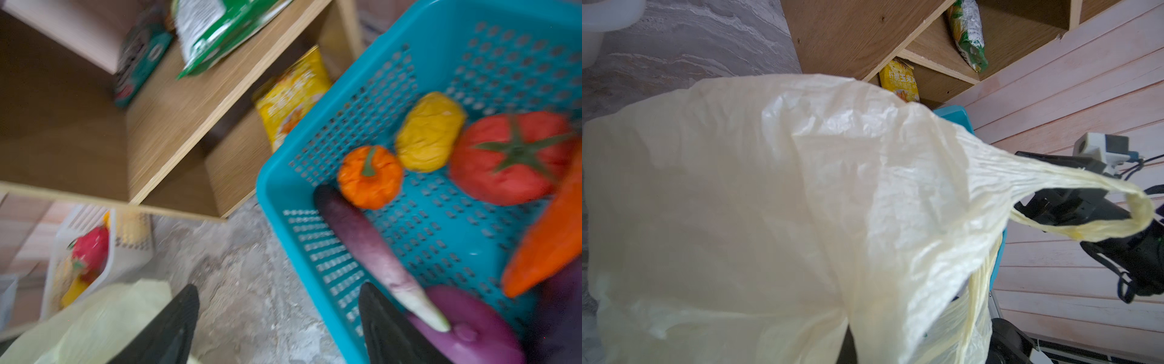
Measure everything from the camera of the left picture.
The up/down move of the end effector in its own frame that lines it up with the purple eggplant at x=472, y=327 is 0.078m down.
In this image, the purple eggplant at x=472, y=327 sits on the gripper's right.
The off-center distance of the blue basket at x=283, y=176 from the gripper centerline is 0.010m to the right.
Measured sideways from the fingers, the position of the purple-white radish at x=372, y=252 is 0.097m to the right.
